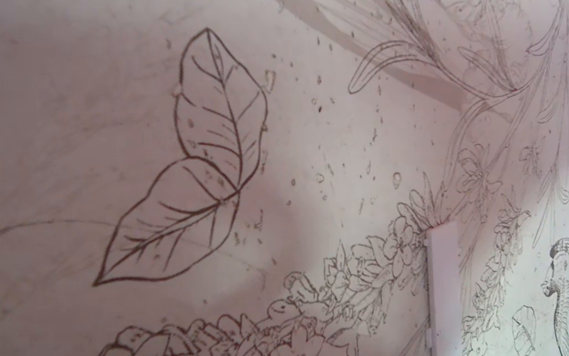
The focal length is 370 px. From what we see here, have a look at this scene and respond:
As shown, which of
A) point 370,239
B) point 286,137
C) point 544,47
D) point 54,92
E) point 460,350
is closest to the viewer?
point 54,92

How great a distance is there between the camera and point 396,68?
15.2cm

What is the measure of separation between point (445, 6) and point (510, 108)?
0.085 m

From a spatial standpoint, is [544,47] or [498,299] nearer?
[498,299]

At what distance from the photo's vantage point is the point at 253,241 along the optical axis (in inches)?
4.53

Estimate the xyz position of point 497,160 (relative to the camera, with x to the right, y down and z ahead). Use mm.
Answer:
(127, -10, 209)

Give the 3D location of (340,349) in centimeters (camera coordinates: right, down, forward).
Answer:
(2.1, 6.0, 13.8)

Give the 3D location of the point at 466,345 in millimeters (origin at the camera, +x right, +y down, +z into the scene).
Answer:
(99, 85, 194)

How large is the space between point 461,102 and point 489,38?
0.047 m

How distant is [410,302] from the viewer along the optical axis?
0.163 metres

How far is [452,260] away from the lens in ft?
0.588

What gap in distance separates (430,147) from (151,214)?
4.93 inches

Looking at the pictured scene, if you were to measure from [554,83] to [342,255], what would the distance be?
23.8 centimetres

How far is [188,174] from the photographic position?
0.103 m

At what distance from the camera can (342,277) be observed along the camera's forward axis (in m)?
0.138

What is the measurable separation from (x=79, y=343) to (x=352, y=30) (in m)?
0.121

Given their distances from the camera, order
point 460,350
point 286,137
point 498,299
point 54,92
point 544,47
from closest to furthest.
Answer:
point 54,92 < point 286,137 < point 460,350 < point 498,299 < point 544,47

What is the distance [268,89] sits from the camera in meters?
0.116

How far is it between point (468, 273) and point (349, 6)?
5.63 inches

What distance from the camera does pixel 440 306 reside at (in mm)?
174

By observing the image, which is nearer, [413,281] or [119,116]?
[119,116]

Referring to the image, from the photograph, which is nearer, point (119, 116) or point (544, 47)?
point (119, 116)

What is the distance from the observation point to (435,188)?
17.1 cm
